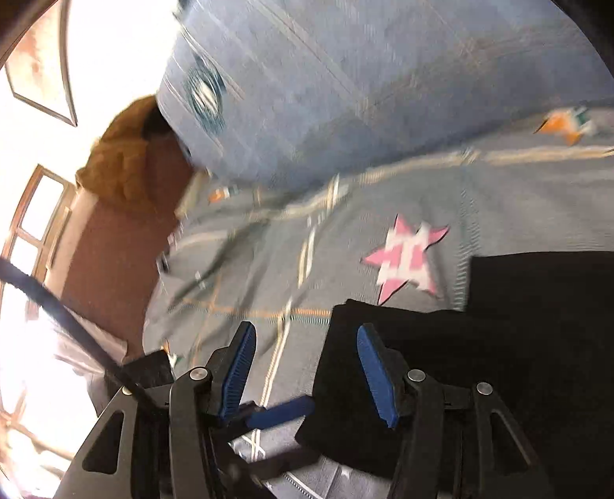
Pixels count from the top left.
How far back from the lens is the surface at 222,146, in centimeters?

Close to 45.1 cm.

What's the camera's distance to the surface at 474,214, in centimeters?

Approximately 17.2 cm.

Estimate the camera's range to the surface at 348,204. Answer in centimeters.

That's 32.9 cm.

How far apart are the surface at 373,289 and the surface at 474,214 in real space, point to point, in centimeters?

~12.0 cm

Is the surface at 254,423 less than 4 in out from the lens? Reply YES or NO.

NO

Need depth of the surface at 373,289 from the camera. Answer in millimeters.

It's 226 mm away.

